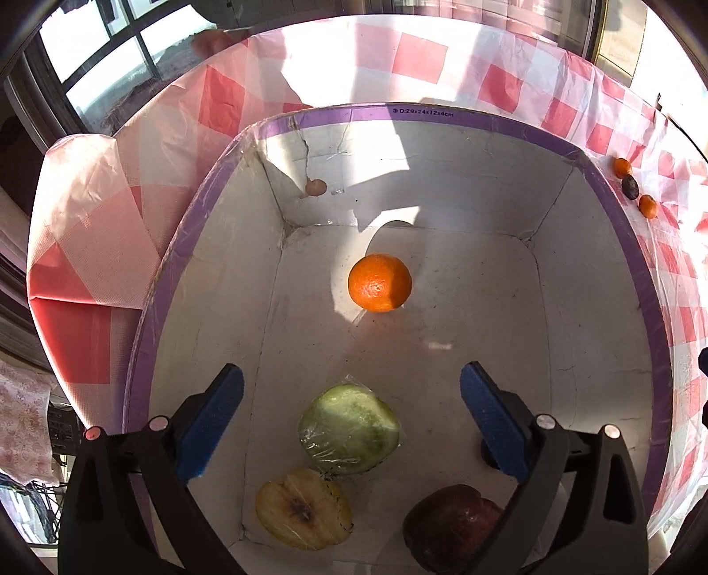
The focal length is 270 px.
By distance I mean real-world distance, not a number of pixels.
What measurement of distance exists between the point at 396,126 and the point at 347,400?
179mm

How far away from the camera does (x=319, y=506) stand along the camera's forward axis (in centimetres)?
13.1

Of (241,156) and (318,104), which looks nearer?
(241,156)

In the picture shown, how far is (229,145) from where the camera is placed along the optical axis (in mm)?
141

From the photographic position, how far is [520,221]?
0.679 feet

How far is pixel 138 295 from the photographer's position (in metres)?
0.100

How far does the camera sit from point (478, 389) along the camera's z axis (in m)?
0.092

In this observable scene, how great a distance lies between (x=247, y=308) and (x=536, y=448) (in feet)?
0.617

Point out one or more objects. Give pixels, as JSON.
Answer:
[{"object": "purple-rimmed white box", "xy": [637, 283]}, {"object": "dark red apple", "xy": [456, 527]}]

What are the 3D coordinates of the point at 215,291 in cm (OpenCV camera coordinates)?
(-8.2, 0.0, 14.9)

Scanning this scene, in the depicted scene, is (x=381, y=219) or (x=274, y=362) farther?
(x=381, y=219)

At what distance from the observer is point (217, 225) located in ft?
0.470

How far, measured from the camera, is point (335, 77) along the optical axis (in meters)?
0.229

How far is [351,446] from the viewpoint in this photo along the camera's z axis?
144mm

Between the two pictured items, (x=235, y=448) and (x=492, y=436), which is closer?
(x=492, y=436)

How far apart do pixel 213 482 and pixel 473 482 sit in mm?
183

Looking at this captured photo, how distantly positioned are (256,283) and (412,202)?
0.468ft

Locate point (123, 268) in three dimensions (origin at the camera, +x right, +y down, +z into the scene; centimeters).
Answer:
(-10.4, -1.0, 9.1)
